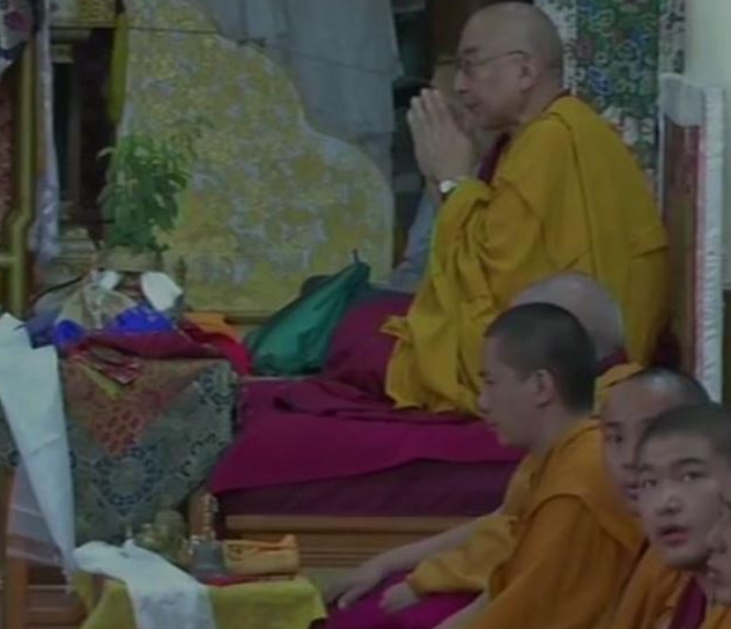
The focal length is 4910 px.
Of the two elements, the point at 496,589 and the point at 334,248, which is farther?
the point at 334,248

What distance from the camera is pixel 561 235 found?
988cm

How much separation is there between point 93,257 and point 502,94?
2149 mm

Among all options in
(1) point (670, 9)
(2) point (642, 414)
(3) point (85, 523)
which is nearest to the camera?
(2) point (642, 414)

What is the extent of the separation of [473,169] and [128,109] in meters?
2.93

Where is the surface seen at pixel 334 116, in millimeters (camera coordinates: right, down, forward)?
(-83, -536, 13272)

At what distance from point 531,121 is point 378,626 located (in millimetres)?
2405

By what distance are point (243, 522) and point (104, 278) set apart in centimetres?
68

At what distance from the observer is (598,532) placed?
6934mm

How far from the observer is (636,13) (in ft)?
37.8

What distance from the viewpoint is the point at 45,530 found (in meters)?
9.21

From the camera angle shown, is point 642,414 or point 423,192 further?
point 423,192

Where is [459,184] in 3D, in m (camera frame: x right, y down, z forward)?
(0.19, -0.27, 10.05)

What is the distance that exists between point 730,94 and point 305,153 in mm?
4282

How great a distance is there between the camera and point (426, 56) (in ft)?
44.6

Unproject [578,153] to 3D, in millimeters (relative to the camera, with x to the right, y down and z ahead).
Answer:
(433, -328, 9964)

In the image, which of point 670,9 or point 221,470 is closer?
point 221,470

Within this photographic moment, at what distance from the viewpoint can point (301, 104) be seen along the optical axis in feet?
43.4

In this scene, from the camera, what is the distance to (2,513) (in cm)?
963

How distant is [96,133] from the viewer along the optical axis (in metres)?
13.4

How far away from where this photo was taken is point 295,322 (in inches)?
432

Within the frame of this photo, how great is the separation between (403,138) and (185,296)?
135cm

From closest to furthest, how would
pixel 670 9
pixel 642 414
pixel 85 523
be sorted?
pixel 642 414 → pixel 85 523 → pixel 670 9
